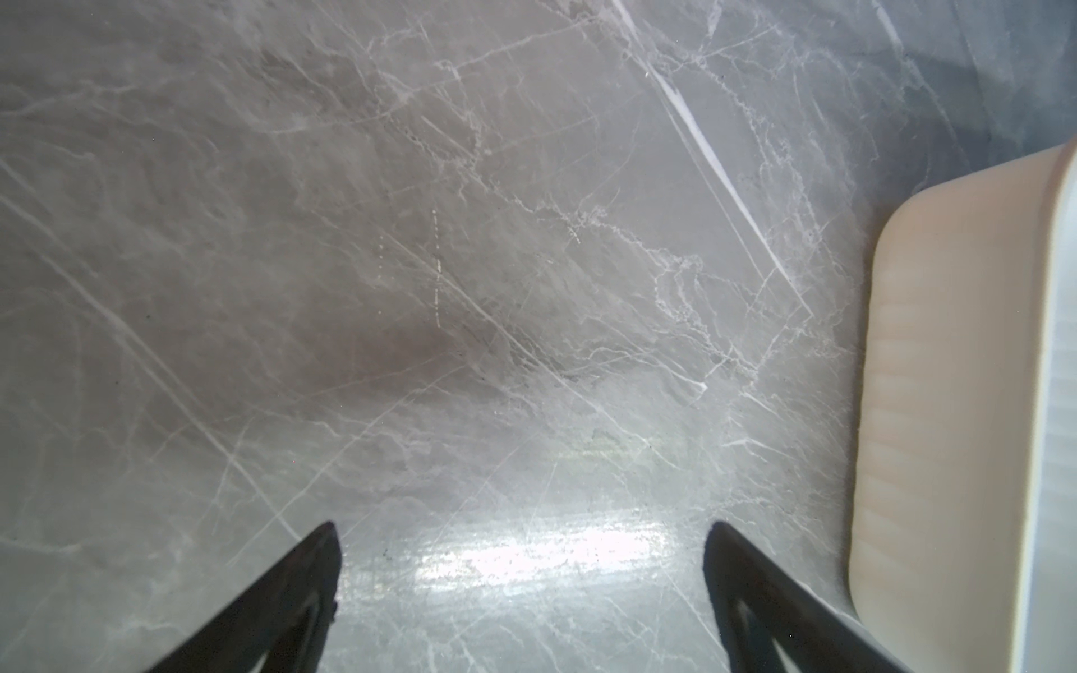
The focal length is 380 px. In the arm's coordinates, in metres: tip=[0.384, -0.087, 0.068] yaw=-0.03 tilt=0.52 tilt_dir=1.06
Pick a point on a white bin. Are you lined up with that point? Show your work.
White bin: at (970, 363)
Spot straight below the gripper: (490, 469)
Error right in the picture ≈ 0.182 m
Error up in the picture ≈ 0.037 m
Picture right, in the arm's axes = (cos(yaw), sin(yaw)) = (cos(-0.03), sin(-0.03)) = (1.000, -0.030)
Picture up, in the arm's axes = (-sin(yaw), cos(yaw)) = (0.030, 1.000)
Move = error right × picture right + error up × picture up = 0.182 × (1.000, -0.030) + 0.037 × (0.030, 1.000) = (0.183, 0.032) m
New position = tip + move = (0.384, -0.087) + (0.183, 0.032) = (0.567, -0.055) m
Length of the move = √(0.183² + 0.032²) = 0.186 m
Lined up (within 0.02 m)? 0.186 ≥ 0.02, so no
